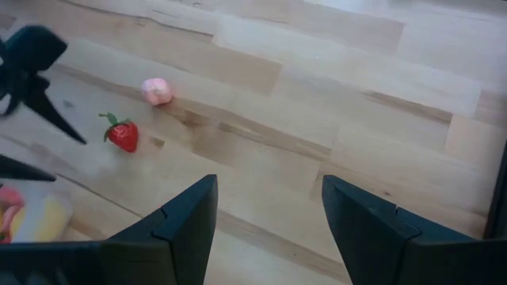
### Which way should the wrist camera pan, left or right, to bring the strawberry at (x=122, y=133) to the middle of the image?
A) left B) right
A

### Does moving the pink berry to the image centre require increasing its x-coordinate?
A) no B) yes
B

